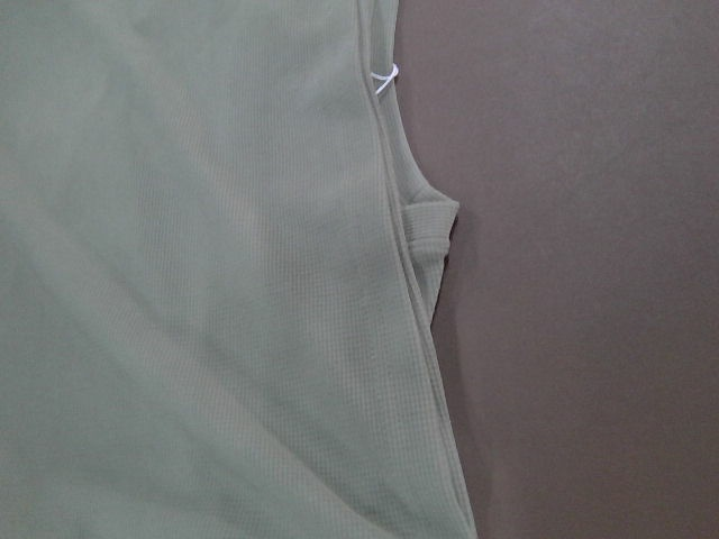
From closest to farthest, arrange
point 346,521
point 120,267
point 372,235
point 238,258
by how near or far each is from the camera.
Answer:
point 346,521 → point 372,235 → point 238,258 → point 120,267

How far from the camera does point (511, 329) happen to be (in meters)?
0.22

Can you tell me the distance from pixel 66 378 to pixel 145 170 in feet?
0.40

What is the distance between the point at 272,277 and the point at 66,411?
131 mm

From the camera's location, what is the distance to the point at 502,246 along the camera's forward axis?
0.772ft

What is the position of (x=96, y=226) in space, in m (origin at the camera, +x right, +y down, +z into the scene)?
(-0.154, -0.024, 0.301)

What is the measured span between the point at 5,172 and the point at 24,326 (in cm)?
10.9

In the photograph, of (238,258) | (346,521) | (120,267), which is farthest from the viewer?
(120,267)

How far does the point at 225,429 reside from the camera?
0.24 meters

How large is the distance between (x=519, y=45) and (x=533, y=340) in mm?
150

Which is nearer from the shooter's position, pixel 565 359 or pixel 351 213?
pixel 565 359

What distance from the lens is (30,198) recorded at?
1.049 feet

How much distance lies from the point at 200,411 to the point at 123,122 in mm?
186

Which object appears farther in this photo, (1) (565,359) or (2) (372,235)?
(2) (372,235)

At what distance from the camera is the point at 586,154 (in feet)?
0.78

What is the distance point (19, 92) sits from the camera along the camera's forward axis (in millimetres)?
358

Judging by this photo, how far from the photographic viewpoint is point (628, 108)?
237 mm

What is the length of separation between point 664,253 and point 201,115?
0.25 m

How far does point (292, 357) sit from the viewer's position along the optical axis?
242 millimetres

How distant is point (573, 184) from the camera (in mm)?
234

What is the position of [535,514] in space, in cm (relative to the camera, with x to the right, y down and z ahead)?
(6.7, 9.5, 20.0)

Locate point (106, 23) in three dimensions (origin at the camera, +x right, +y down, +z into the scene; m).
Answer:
(-0.174, -0.167, 0.354)
